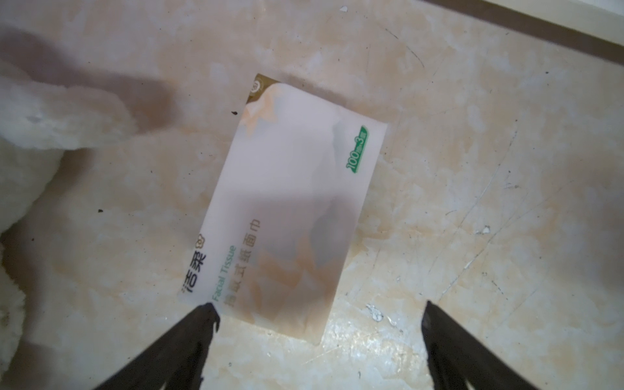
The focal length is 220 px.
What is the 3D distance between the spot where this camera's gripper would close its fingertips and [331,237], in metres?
0.04

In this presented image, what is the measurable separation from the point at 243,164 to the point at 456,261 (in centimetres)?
18.9

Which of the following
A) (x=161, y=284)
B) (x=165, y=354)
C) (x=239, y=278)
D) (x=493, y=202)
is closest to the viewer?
(x=165, y=354)

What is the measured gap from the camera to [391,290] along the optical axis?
7.27 inches

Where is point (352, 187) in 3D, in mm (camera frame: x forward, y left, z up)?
(132, -22, 3)

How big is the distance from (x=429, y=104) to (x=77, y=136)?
0.806 ft

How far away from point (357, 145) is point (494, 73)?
174 mm

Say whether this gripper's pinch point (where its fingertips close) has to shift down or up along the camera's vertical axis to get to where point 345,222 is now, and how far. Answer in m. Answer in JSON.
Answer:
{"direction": "up", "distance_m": 0.034}

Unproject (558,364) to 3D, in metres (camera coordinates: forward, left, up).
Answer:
(0.190, -0.213, -0.141)

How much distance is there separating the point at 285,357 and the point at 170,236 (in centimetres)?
13.0

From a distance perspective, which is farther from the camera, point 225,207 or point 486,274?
point 486,274

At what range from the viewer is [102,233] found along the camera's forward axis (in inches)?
6.75

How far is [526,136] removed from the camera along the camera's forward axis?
0.660 feet

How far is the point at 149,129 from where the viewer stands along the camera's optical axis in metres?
0.18

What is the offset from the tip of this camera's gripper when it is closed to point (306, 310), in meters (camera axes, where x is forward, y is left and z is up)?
(0.030, 0.005, -0.013)

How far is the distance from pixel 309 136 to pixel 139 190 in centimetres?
14.8

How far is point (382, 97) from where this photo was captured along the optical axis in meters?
0.19

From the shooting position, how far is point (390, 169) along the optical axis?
191mm

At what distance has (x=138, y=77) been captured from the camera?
0.18m

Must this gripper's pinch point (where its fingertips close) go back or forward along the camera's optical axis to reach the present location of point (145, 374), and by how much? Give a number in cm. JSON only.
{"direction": "back", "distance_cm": 3.2}

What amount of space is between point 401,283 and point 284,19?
0.778ft

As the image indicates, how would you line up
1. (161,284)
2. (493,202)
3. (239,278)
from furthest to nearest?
(493,202)
(161,284)
(239,278)

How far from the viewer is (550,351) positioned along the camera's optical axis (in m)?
0.19

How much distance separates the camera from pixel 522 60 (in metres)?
0.20

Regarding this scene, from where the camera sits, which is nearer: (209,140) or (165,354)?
(165,354)

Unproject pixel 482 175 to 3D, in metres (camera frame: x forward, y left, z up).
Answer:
(0.196, -0.150, 0.014)

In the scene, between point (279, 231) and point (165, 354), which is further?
point (279, 231)
